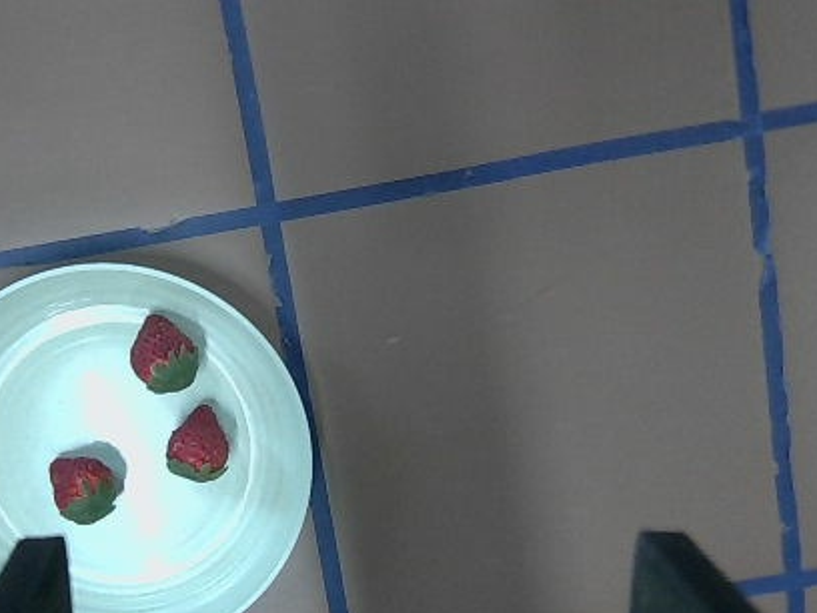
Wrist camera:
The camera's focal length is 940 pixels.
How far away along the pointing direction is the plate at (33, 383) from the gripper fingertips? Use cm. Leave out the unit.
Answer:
30.1
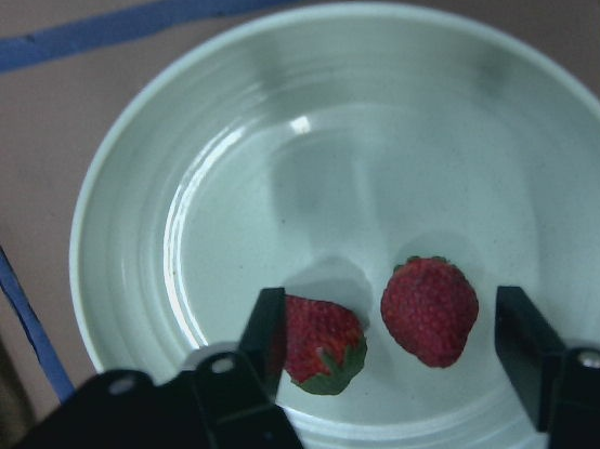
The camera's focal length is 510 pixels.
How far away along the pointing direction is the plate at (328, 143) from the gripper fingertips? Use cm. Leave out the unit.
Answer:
1.8
